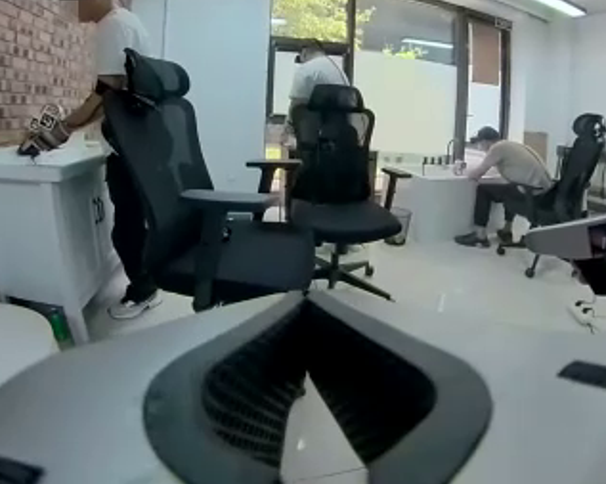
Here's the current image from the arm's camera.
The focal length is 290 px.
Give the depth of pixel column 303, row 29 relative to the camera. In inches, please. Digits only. 96.7
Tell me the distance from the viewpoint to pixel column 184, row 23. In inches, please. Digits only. 79.4
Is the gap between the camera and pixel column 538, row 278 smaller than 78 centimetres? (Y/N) N
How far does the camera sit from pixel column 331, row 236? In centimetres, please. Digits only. 130.7
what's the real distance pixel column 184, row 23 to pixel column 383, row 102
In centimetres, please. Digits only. 230.9
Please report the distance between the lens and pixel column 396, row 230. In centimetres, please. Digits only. 136.6
